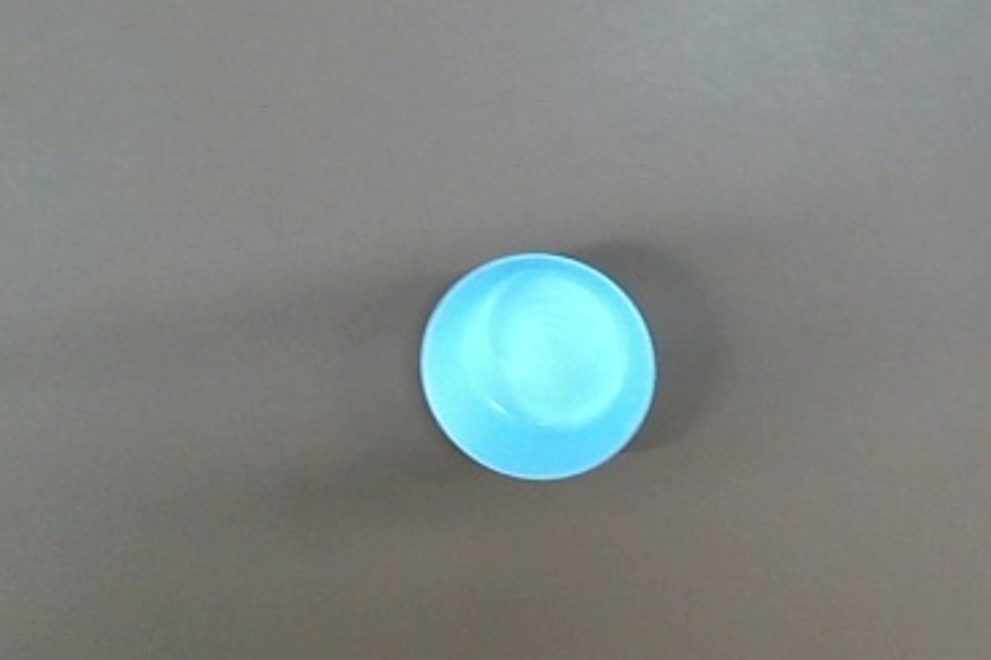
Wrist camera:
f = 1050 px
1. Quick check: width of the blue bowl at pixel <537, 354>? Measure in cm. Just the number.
12.3
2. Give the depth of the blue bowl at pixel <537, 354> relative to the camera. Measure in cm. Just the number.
57.5
